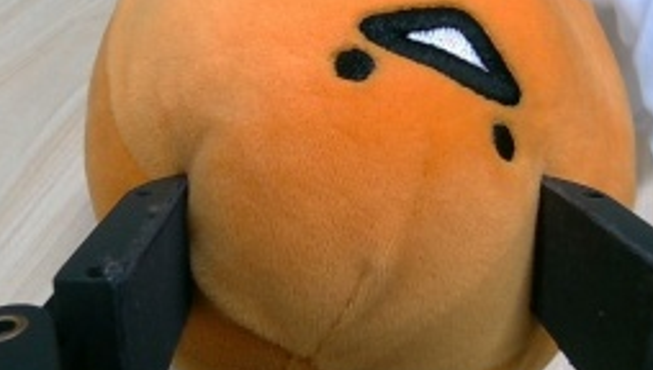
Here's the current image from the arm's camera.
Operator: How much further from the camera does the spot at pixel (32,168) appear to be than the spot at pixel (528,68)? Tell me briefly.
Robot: Roughly 9.1 cm farther from the camera.
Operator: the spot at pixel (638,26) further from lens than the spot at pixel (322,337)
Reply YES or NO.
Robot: YES
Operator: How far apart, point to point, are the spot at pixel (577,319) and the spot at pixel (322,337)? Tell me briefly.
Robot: About 4.0 cm apart.
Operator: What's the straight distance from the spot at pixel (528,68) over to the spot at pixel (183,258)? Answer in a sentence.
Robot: The distance is about 6.5 cm.
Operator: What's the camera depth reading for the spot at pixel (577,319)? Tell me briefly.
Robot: Around 8.3 cm.
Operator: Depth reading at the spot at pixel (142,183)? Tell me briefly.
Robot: Maybe 9.1 cm.
